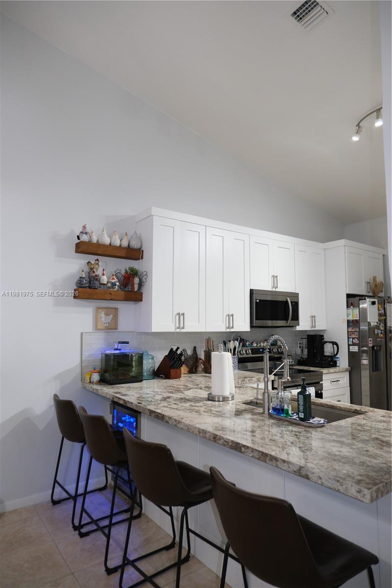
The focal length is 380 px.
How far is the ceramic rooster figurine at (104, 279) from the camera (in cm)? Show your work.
Opposite edges: (103, 267), (104, 288)
Real span ≈ 19.0 cm
Apparent span = √((104 − 103)² + (288 − 267)²) = 21 px
Distance = focal length × real span / apparent span = 380 × 19.0 / 21 = 343.8 cm
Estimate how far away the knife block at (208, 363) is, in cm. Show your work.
Opposite edges: (207, 349), (207, 373)
Real span ≈ 25.7 cm
Apparent span = 373 − 349 = 24 px
Distance = focal length × real span / apparent span = 380 × 25.7 / 24 = 406.9 cm
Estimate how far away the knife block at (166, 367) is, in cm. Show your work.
Opposite edges: (155, 370), (181, 370)
Real span ≈ 24.7 cm
Apparent span = 181 − 155 = 26 px
Distance = focal length × real span / apparent span = 380 × 24.7 / 26 = 361.0 cm
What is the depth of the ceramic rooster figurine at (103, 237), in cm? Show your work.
Opposite edges: (103, 228), (103, 244)
Real span ≈ 14.9 cm
Apparent span = 244 − 228 = 16 px
Distance = focal length × real span / apparent span = 380 × 14.9 / 16 = 353.9 cm
